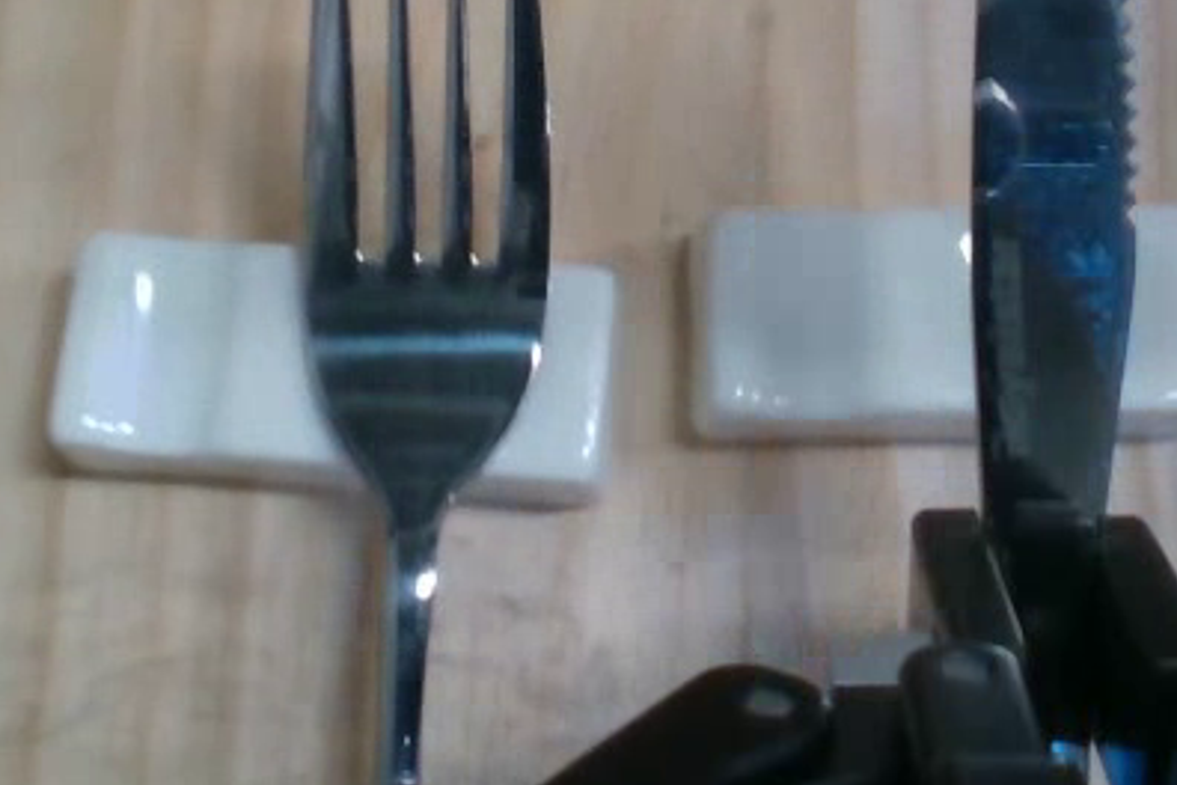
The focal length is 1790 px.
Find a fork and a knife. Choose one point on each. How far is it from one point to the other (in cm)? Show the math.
Fork: pixel (426, 346), depth ≈ 23.4 cm
Knife: pixel (1053, 251), depth ≈ 17.1 cm
Offset across the image ≈ 7.0 cm
Depth offset = 23.4 − 17.1 = 6.3 cm
Distance = √(offset across the image² + depth offset²) = √(7.0² + 6.3²) = 9.4 cm
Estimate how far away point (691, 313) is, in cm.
25.4
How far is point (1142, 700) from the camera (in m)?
0.148
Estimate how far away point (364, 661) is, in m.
0.243
